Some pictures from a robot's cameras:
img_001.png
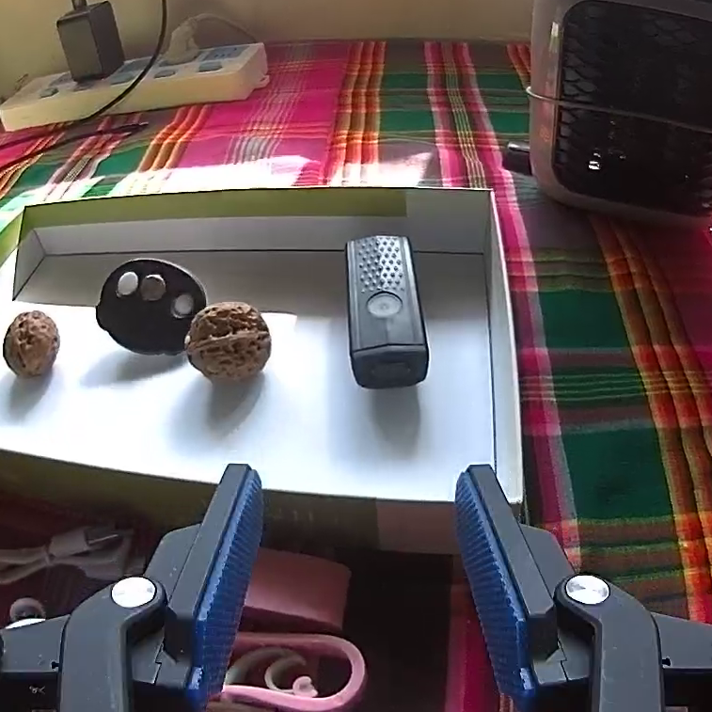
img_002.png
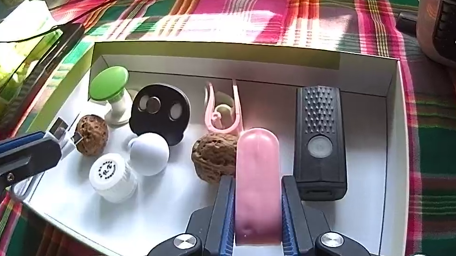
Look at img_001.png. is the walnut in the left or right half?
left
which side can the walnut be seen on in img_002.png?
left
